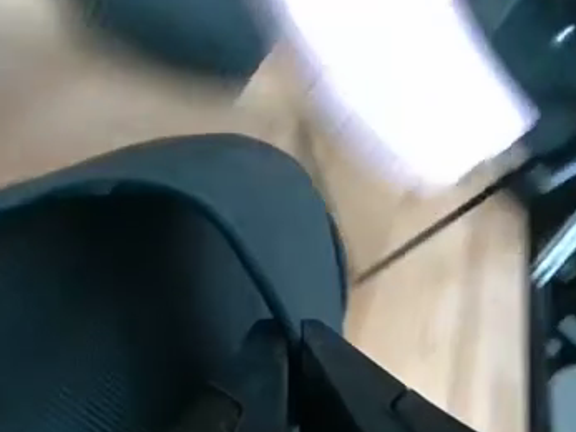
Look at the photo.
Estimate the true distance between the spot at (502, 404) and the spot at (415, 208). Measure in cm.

20.2 cm.

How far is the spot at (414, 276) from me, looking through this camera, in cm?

49.7 cm.

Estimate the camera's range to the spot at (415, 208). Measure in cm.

57.0 cm.

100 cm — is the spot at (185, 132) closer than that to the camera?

Yes.

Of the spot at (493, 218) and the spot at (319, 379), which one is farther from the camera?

The spot at (493, 218).

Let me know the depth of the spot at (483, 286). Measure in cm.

57.2 cm.

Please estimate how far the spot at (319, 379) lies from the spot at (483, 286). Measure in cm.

53.3 cm.

